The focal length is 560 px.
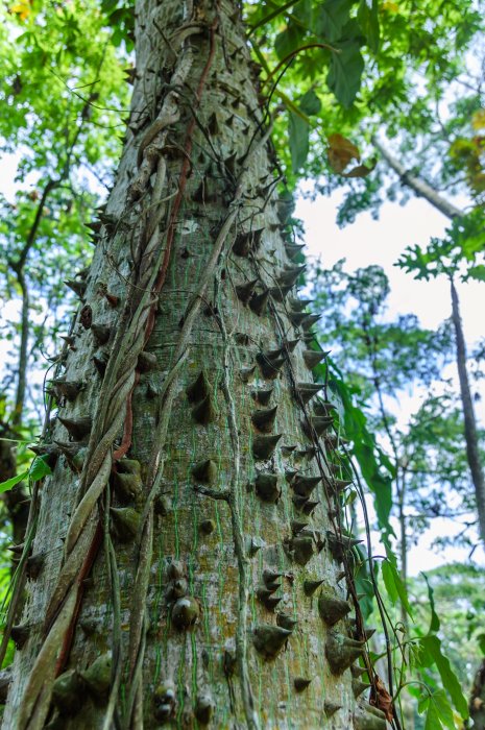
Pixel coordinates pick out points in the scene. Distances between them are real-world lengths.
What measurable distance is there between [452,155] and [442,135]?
1.44 metres

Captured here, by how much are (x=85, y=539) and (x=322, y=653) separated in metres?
0.47

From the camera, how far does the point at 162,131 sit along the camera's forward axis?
1.78 metres

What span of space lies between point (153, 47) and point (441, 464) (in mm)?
6881

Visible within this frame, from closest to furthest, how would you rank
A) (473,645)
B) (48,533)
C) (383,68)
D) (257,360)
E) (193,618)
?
(193,618)
(48,533)
(257,360)
(383,68)
(473,645)

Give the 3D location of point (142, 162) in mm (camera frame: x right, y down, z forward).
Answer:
(-308, -625, 1723)

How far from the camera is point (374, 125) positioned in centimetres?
998

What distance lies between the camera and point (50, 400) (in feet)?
5.15

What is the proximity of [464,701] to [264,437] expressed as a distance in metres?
1.16

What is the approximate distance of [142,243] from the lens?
4.84 feet

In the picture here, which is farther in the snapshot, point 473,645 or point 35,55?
point 473,645

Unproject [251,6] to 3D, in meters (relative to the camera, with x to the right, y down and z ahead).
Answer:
(0.08, -3.24, 5.05)

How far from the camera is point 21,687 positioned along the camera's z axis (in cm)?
97

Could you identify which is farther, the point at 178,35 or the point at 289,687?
the point at 178,35

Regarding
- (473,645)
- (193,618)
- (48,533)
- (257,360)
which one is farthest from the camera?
(473,645)

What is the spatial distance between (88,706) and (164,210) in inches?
46.6

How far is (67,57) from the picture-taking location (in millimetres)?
6391

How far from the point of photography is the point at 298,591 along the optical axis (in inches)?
41.3

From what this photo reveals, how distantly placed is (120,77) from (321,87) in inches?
121

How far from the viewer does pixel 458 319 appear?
203 inches

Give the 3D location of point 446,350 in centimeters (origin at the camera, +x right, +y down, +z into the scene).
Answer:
(264, -18, 722)

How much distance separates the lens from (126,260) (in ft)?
5.07

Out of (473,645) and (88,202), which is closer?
(88,202)
